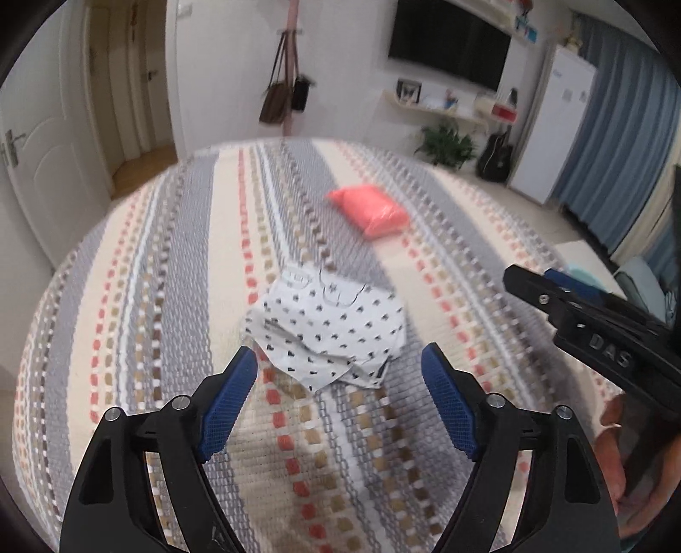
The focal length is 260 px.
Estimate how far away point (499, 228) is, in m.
0.24
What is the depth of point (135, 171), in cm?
180.9
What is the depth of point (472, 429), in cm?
6.2
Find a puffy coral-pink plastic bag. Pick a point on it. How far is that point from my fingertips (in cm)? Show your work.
Where the fingertips would meet: at (340, 349), depth ~ 13.1 cm
Puffy coral-pink plastic bag: at (369, 209), depth ~ 20.3 cm
Ahead = object depth - fingertip depth = 20.3 - 13.1 = 7.2 cm
Right of the fingertips ~ 2.3 cm
Down from the fingertips ~ -9.3 cm
Total distance = sqrt(ahead**2 + right**2 + down**2) = sqrt(7.2**2 + 2.3**2 + (-9.3)**2) = 12.0 cm
